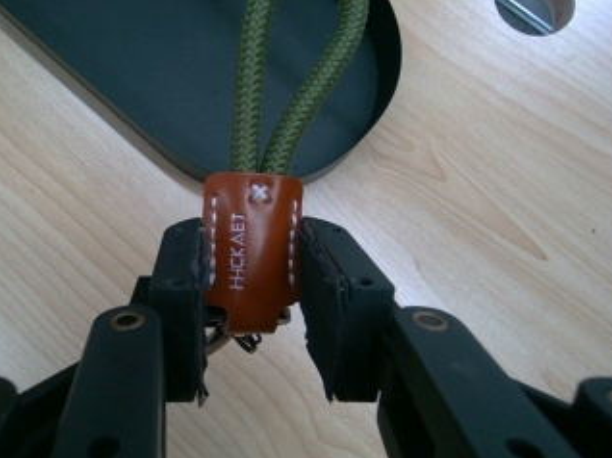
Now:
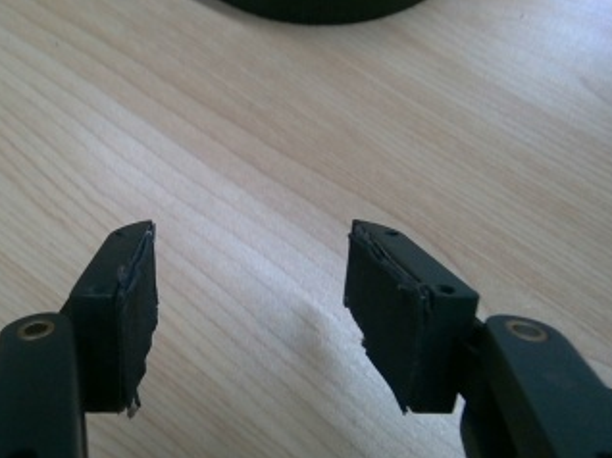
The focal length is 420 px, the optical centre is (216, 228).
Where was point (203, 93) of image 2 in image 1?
[147, 251]
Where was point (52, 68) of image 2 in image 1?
[29, 215]
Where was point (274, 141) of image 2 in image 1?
hidden
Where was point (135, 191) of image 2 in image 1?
hidden
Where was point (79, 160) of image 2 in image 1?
[55, 303]
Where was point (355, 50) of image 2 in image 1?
hidden
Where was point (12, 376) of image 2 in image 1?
on the gripper
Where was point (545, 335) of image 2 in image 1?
on the gripper
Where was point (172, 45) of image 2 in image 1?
[124, 201]
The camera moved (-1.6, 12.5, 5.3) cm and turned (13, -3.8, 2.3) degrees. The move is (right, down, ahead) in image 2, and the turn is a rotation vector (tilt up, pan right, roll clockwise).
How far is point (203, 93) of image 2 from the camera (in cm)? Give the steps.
In image 1: (147, 251)
Lens distortion: small
With the camera's turn undone = (147, 251) rotated by (-13, 3.8, -2.3) degrees = (176, 351)
Parallax in y = 351 - 93 = 258 px
Pixels from centre = 351 - 228 = 123 px
Depth = (focal length × move down - pixels from centre × move ahead) / parallax = (420 × 12.5 - 123 × 5.3) / 258 = (5250 - 651.9) / 258 = 4598.1 / 258 = 17.8 cm
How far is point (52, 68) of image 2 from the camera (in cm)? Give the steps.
In image 1: (29, 215)
Lens distortion: small
With the camera's turn undone = (29, 215) rotated by (-13, 3.8, -2.3) degrees = (60, 317)
Parallax in y = 317 - 68 = 249 px
Pixels from centre = 317 - 228 = 89 px
Depth = (focal length × move down - pixels from centre × move ahead) / parallax = (420 × 12.5 - 89 × 5.3) / 249 = (5250 - 471.7) / 249 = 4778.3 / 249 = 19.2 cm
